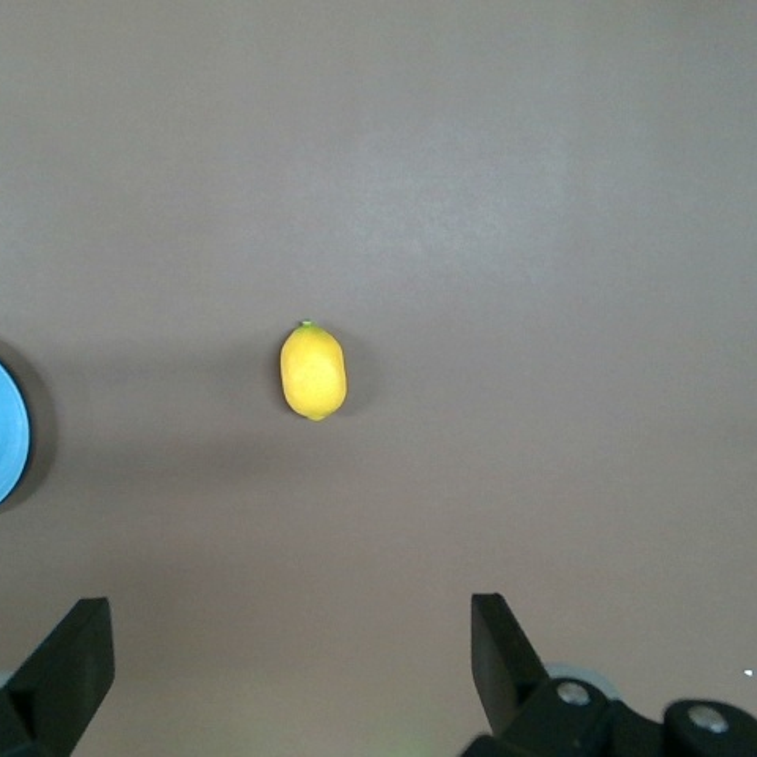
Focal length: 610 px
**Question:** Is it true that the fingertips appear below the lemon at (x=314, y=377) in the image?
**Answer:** Yes.

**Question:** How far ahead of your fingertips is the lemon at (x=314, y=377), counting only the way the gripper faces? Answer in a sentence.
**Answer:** Counting only the direction the gripper points, the lemon at (x=314, y=377) is ahead of the jaw tips by 39.2 cm.

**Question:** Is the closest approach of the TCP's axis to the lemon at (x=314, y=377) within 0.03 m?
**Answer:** yes

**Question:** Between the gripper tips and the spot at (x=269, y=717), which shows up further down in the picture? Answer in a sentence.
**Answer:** In the picture, the spot at (x=269, y=717) appears further down.

